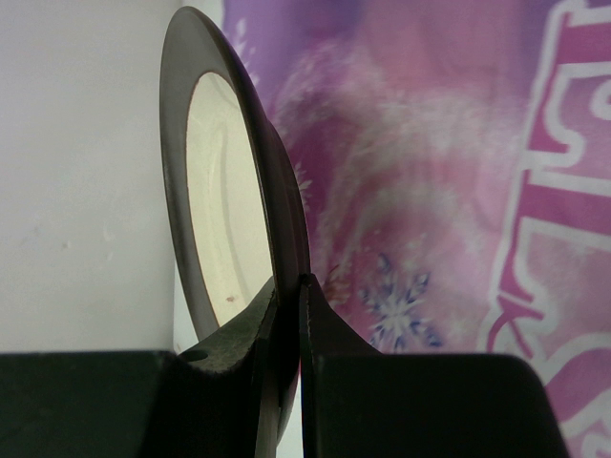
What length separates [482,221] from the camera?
168mm

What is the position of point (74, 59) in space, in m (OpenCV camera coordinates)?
(-0.358, -0.265, 0.574)

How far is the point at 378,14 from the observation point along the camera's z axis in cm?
21.8

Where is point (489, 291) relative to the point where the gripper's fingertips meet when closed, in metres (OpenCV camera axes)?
(0.086, 0.007, 0.018)

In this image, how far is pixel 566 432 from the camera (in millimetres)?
141

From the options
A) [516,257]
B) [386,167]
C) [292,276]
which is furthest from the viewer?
[386,167]

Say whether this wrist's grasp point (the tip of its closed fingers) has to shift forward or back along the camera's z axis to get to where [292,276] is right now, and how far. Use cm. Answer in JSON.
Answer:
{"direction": "back", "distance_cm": 2.5}

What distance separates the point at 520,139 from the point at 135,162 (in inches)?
25.15

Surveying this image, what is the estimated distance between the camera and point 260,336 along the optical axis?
84 mm

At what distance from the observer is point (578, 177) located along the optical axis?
13.6 centimetres

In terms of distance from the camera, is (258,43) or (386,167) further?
(258,43)

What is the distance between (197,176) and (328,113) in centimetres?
10.3

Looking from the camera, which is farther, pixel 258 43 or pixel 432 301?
pixel 258 43

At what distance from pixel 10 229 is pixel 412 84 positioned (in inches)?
26.07

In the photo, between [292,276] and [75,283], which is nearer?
[292,276]

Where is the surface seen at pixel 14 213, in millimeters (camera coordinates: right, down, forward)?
(-462, -29, 589)

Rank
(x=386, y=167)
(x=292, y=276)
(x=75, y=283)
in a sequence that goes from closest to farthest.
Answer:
1. (x=292, y=276)
2. (x=386, y=167)
3. (x=75, y=283)

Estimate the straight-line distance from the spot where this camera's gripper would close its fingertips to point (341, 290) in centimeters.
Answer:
11.6

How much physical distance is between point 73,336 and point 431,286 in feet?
2.338

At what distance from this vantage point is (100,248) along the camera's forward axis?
0.665 meters

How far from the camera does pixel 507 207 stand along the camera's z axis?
0.158 metres

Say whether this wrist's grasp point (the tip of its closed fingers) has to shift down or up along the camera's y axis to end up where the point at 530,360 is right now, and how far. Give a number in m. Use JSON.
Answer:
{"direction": "down", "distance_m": 0.033}

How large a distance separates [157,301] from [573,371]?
72.6 centimetres

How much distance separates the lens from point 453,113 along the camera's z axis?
0.178m

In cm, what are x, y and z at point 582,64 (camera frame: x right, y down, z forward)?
(9.9, -6.0, 13.4)

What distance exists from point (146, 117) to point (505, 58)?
0.617 m

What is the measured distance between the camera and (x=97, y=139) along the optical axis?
2.026ft
